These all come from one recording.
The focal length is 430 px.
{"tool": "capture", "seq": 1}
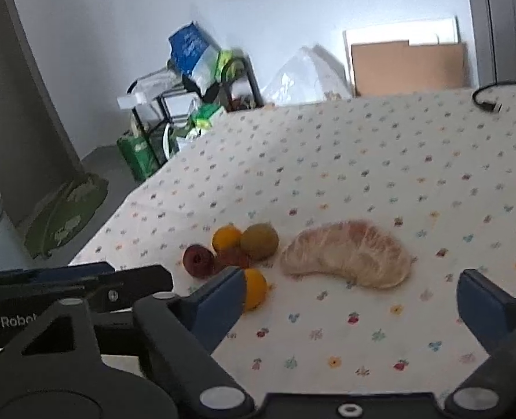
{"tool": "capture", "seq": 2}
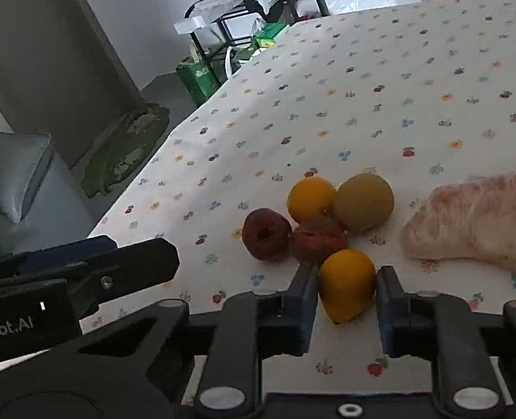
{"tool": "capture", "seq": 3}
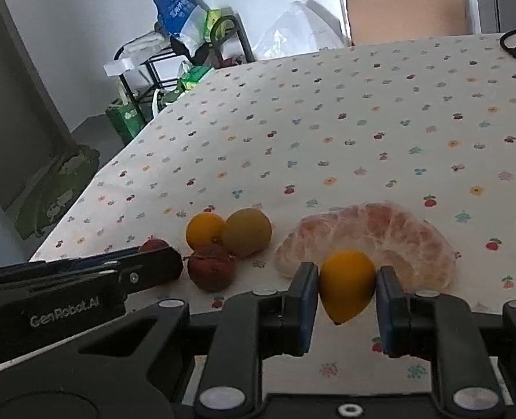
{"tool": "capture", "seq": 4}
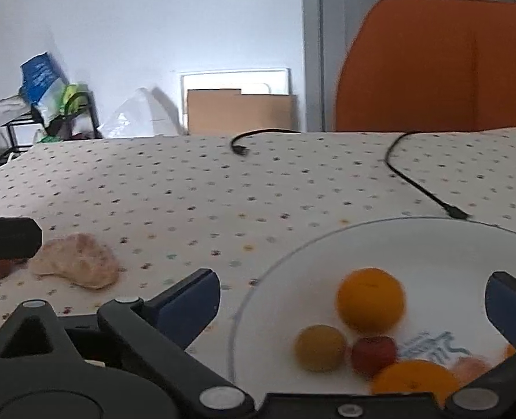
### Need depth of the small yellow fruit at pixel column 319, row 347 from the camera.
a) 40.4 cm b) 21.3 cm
b

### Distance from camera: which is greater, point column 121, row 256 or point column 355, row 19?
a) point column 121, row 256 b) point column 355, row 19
b

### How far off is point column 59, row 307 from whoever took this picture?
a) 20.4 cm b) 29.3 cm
b

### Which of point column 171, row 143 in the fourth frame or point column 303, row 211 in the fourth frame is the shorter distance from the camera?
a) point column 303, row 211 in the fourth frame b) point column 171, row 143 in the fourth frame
a

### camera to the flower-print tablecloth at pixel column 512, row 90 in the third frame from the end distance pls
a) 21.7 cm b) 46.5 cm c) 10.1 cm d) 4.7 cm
a

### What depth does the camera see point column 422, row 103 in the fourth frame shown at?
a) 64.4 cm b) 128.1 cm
a

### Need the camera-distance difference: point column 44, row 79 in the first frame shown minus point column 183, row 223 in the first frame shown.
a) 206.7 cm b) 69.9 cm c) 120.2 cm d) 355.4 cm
a

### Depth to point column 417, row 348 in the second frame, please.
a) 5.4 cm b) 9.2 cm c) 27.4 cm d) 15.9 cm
b

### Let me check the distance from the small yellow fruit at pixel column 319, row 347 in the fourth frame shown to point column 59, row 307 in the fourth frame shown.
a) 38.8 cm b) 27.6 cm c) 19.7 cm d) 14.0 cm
c

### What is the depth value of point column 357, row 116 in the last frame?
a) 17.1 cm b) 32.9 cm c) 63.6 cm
c

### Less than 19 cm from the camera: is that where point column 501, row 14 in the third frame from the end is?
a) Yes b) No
b

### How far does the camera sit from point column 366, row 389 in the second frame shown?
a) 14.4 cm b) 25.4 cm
a

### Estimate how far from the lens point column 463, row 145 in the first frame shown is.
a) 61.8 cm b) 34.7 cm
b

